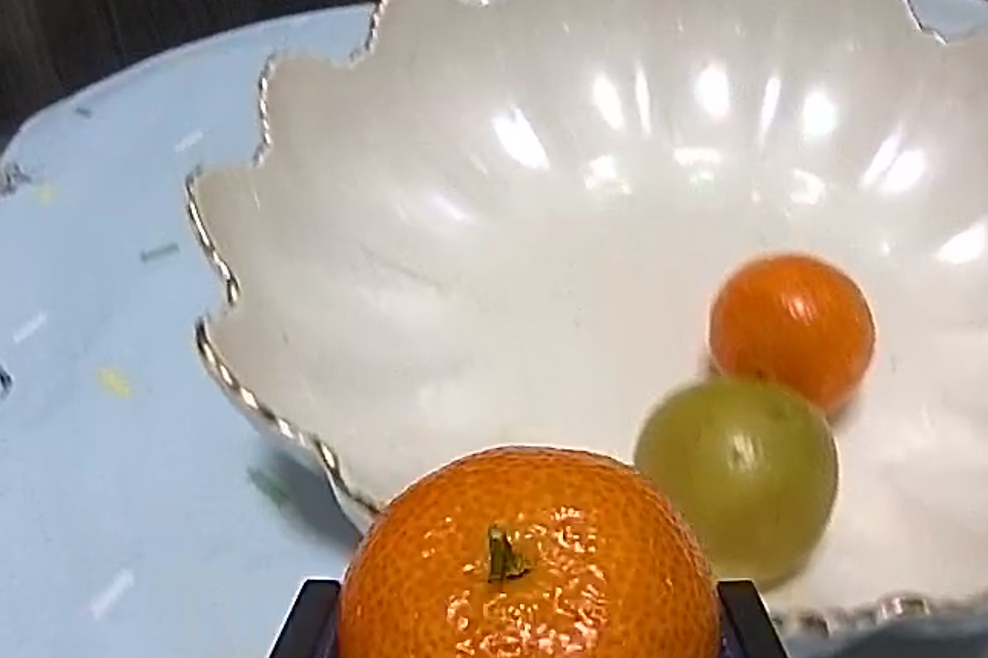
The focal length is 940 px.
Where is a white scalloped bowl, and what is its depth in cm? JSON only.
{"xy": [490, 224], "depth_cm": 31.6}
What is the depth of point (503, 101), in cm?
32.7
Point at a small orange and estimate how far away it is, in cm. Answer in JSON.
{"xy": [533, 625], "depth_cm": 9.3}
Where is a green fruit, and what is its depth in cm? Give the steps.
Pixel: (737, 453)
Endpoints: (689, 387), (810, 549)
Apparent span = sqrt((810 - 689)^2 + (549 - 387)^2) = 202 px
Real span: about 4.6 cm
Depth = focal length * real span / apparent span = 940 * 4.6 / 202 = 21.4 cm
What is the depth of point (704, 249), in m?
0.309
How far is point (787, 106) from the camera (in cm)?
33.2
